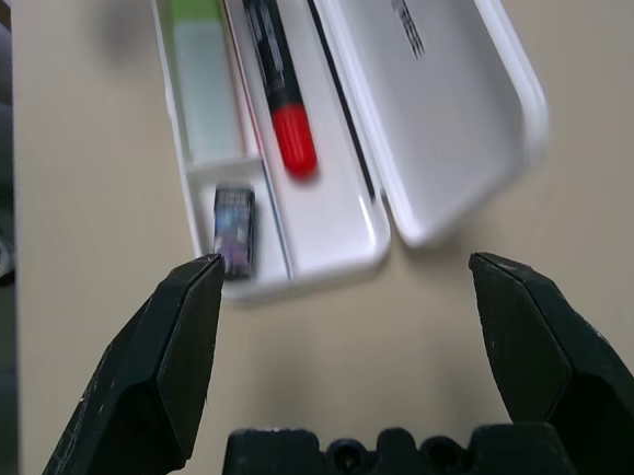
I wonder if the surface at [620, 384] is further away from the camera than the surface at [344, 262].
[a] Yes
[b] No
b
I wonder if the surface at [581, 12] is further away from the camera than the surface at [67, 306].
[a] Yes
[b] No
a
Distance from the surface at [620, 384] to the surface at [67, 306]?
[a] 37.2 cm
[b] 19.1 cm
[c] 9.8 cm
[d] 72.4 cm
b
What depth would a depth sensor at the camera report for the block at [234, 228]?
[a] 33.5 cm
[b] 18.4 cm
[c] 10.1 cm
[d] 60.9 cm
b
Estimate the real-world distance between the surface at [334, 192] and the block at [234, 228].
[a] 5.2 cm
[b] 9.6 cm
a
distance from camera to the surface at [413, 147]?
[a] 18.2 cm
[b] 5.8 cm
[c] 10.3 cm
a
Tell me the distance from the camera to the surface at [334, 192].
[a] 20.6 cm
[b] 41.4 cm
a
